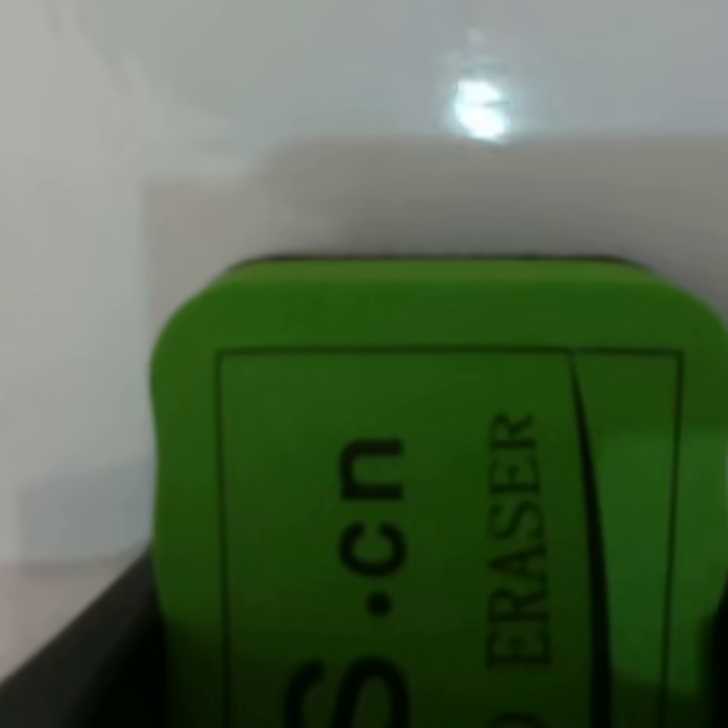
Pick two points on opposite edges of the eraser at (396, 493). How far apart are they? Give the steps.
True span ≈ 5.5 cm
Opposite edges: (156, 493), (727, 493)
Apparent span = 727 − 156 = 571 px
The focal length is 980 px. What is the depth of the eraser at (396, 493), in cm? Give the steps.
Distance from the camera = focal length × true span ÷ apparent span = 980 × 5.5 ÷ 571 = 9.4 cm
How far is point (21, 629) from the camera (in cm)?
12.3
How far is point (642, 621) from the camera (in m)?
0.097
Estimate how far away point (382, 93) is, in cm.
10.8
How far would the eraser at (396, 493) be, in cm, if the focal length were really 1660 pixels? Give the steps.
Distance from the camera = focal length × true span ÷ apparent span = 1660 × 5.5 ÷ 571 = 16.0 cm
